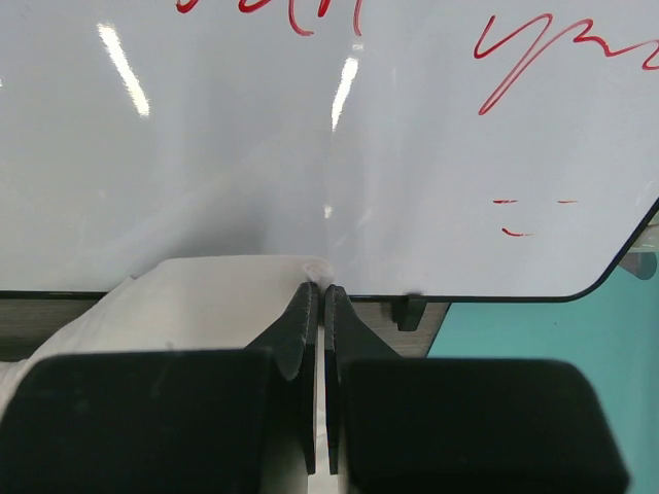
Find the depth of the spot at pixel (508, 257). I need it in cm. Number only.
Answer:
25.6
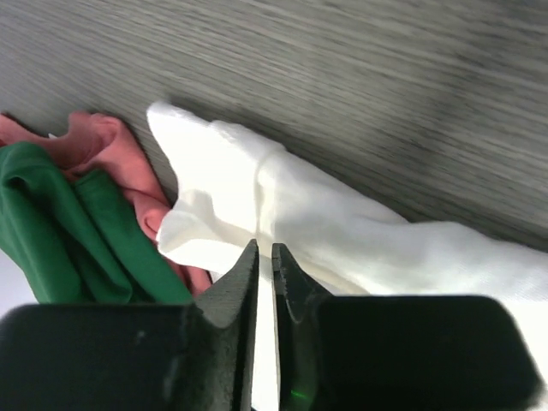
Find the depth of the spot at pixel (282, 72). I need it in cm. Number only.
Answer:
11.4
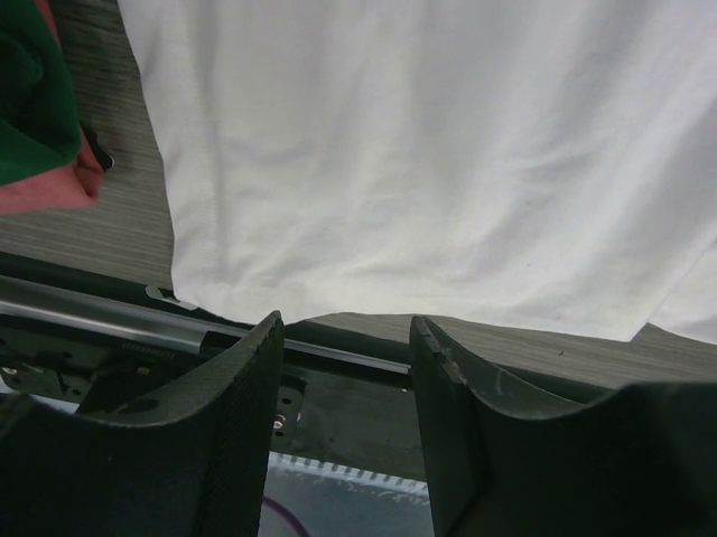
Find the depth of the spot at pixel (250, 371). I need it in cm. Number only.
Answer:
9.8
